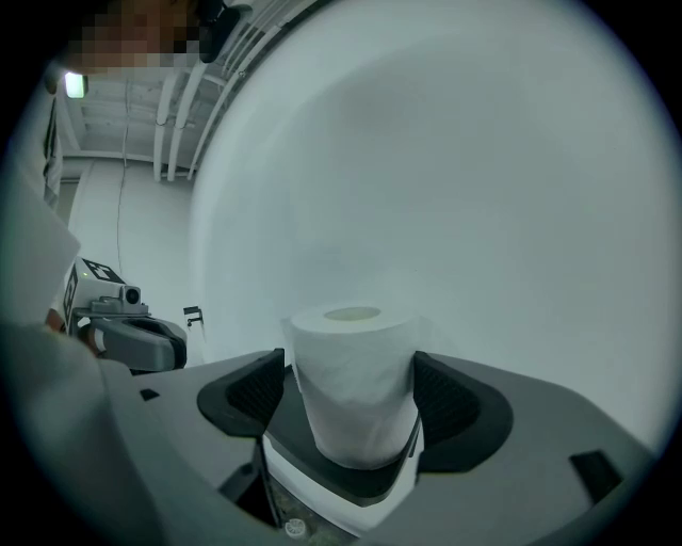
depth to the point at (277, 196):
0.27 m
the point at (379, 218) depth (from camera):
0.16 m
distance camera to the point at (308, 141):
0.22 m
